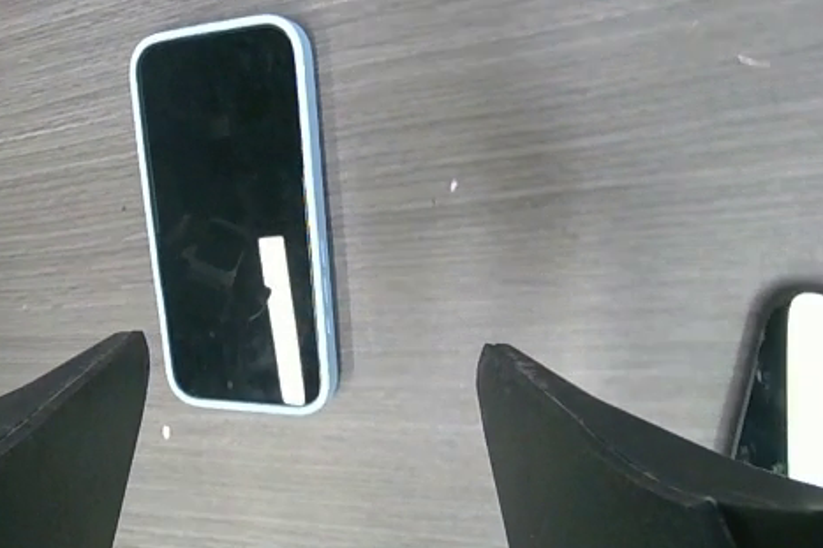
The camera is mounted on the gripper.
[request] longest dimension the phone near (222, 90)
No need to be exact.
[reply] 15 centimeters
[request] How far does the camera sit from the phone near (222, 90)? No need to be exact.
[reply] 26 centimeters
